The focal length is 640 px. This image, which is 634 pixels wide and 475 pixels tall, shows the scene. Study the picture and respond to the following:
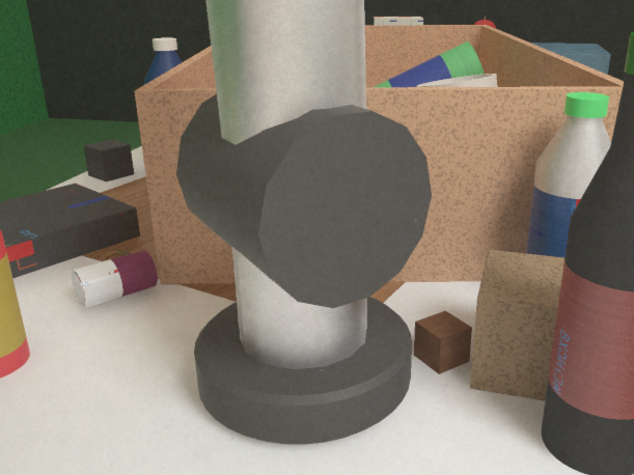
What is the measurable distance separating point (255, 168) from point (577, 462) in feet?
0.779

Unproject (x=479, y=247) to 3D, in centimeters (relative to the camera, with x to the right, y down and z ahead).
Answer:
(14.2, 0.9, 55.0)

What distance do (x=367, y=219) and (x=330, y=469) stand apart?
142 mm

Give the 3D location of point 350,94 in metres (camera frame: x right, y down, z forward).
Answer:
(0.018, -0.075, 0.338)

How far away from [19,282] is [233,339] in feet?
0.888

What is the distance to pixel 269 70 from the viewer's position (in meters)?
0.319

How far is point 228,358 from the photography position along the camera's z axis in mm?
401

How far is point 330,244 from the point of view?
0.338m

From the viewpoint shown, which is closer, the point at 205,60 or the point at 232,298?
the point at 232,298

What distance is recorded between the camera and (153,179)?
1.766 ft

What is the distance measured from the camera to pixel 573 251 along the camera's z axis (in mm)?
319

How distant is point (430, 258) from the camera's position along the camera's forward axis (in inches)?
21.91

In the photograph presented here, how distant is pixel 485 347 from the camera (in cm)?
40.5

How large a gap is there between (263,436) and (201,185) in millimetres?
150

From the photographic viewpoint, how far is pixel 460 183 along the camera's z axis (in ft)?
1.733

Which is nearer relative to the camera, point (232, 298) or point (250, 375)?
point (250, 375)

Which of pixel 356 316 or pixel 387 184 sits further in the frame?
pixel 356 316
